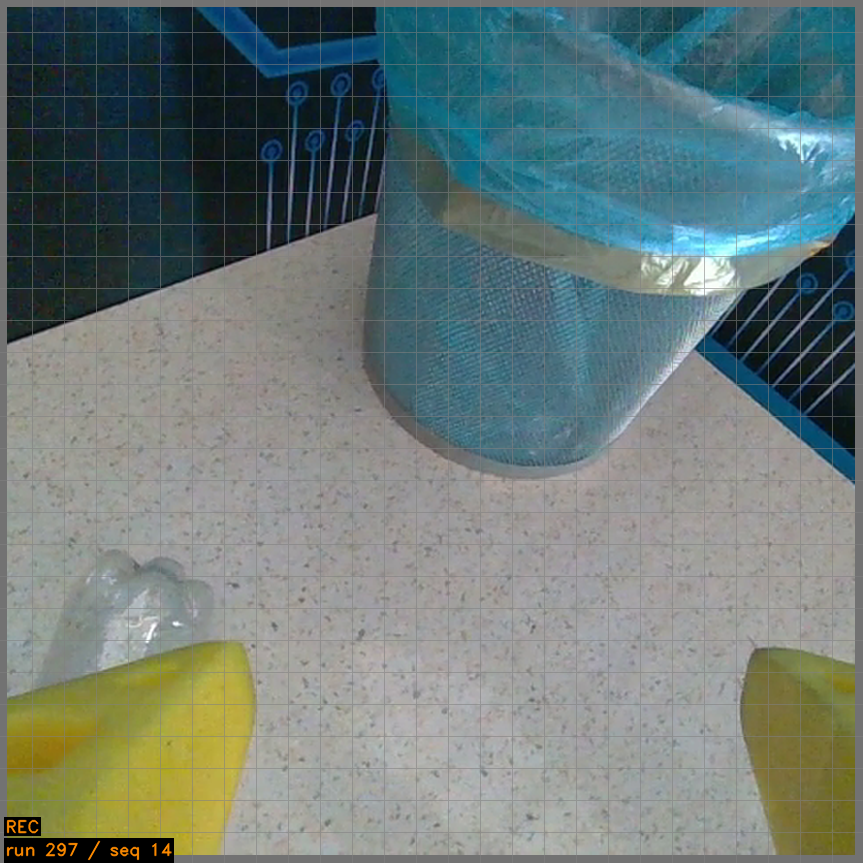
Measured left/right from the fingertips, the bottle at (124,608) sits 189 millimetres to the left.
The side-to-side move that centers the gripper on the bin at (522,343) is 13 millimetres to the right.
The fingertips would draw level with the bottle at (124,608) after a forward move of 198 millimetres.
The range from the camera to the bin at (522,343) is 373 millimetres.
